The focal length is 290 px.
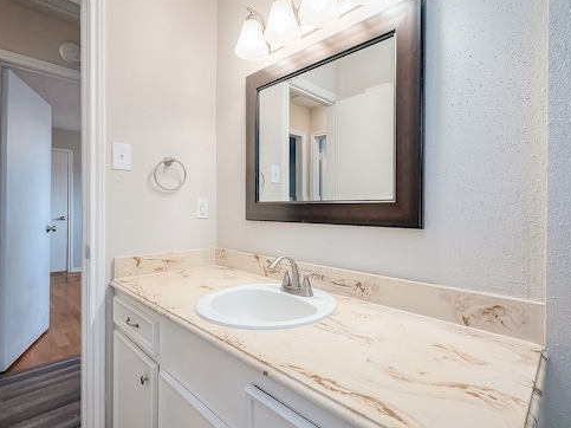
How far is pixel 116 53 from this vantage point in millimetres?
1274

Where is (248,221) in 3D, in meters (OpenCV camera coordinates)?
(-0.18, 0.04, 1.46)

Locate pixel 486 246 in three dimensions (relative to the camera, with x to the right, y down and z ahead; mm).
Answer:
(530, 85, 744)

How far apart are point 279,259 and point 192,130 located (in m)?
0.92

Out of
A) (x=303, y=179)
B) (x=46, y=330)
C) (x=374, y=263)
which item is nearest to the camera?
(x=374, y=263)

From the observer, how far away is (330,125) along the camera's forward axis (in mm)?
1101

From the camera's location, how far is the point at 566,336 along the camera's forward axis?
1.97 feet

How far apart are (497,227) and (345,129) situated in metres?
0.58

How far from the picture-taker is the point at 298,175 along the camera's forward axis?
122 centimetres

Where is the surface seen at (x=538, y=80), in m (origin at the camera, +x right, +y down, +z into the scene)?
(0.60, -0.32, 0.66)

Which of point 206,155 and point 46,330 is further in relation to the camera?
point 46,330

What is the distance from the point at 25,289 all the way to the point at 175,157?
166 cm

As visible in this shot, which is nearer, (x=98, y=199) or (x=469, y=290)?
(x=469, y=290)

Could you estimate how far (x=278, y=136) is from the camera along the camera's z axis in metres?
1.30

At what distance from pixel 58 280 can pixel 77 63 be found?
3.58 metres

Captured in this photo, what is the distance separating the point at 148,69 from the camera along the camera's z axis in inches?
53.8

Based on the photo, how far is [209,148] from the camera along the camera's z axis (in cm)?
161

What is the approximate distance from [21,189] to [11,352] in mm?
1093

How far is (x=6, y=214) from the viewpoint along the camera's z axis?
1.90 meters

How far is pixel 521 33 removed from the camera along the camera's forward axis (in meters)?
0.68

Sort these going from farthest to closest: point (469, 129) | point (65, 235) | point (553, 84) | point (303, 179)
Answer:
point (65, 235) → point (303, 179) → point (469, 129) → point (553, 84)

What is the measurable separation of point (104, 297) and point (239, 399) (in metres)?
0.90

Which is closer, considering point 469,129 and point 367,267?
point 469,129
